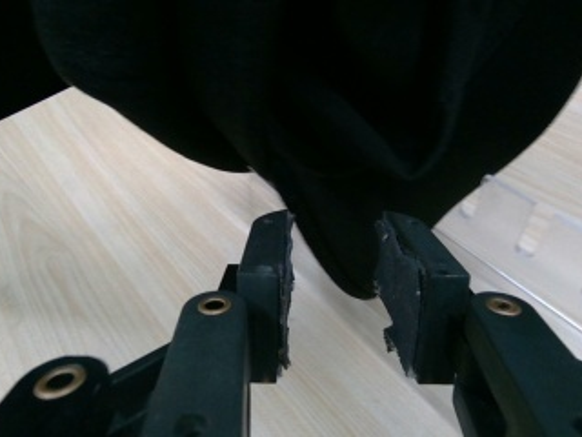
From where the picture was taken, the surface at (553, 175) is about 29.4 centimetres away.
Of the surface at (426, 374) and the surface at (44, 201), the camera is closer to the surface at (426, 374).
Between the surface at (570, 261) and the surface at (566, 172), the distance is 12.7 centimetres.
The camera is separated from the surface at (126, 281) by 27.1 centimetres.
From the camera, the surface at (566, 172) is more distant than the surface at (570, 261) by 9.3 centimetres.
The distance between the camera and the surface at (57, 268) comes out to 28.3 centimetres.
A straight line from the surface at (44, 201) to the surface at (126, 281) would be 11.8 centimetres long.
